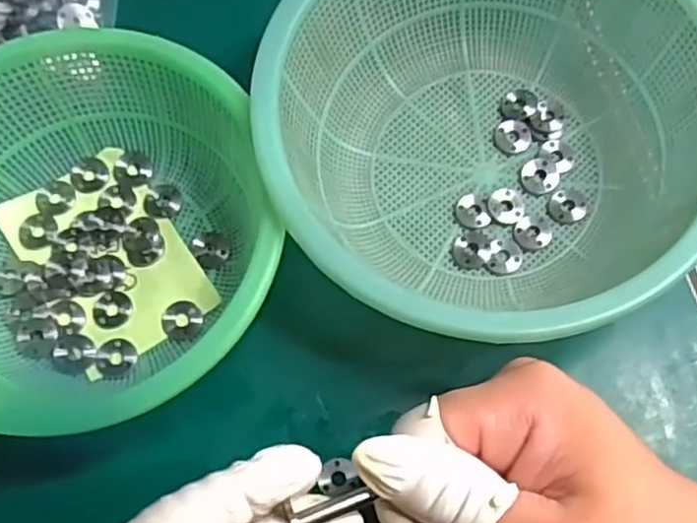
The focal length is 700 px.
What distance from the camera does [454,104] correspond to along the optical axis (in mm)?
345

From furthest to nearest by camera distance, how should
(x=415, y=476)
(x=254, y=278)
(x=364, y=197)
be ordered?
(x=364, y=197) → (x=254, y=278) → (x=415, y=476)

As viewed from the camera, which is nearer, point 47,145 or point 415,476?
point 415,476

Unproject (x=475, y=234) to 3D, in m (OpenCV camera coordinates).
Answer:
(0.058, -0.011, 0.316)

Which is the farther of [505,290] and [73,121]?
[73,121]

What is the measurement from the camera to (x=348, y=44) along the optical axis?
0.33 meters

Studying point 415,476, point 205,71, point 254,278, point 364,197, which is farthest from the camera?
point 364,197

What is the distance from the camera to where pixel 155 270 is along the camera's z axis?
320 mm

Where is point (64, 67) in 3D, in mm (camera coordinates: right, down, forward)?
(-119, -80, 320)

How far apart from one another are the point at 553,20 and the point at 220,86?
15.9 centimetres

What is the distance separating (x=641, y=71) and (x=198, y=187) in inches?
8.18

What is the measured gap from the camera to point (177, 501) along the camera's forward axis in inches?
7.54

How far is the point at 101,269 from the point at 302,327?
3.68 inches

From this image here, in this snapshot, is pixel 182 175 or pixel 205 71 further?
pixel 182 175

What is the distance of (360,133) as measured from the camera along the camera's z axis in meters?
0.34

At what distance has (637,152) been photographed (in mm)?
325

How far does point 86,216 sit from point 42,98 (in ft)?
0.17

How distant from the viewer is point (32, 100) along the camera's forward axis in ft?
1.07

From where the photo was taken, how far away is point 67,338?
1.019 ft

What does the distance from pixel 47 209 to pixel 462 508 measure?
0.24 metres

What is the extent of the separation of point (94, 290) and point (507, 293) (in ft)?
0.60

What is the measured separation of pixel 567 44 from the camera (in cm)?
33.7

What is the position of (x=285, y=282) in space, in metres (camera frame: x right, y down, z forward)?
(-0.027, 0.010, 0.306)
